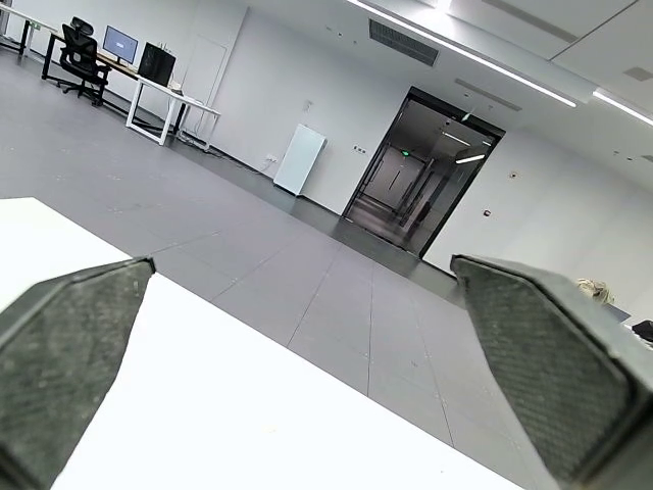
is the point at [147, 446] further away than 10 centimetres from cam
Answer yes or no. Yes
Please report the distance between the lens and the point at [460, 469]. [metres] 0.387 metres
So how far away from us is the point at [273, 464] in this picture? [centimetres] 28.5 centimetres
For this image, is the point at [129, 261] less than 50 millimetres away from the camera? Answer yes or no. No
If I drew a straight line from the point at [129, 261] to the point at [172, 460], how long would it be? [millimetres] 241 millimetres
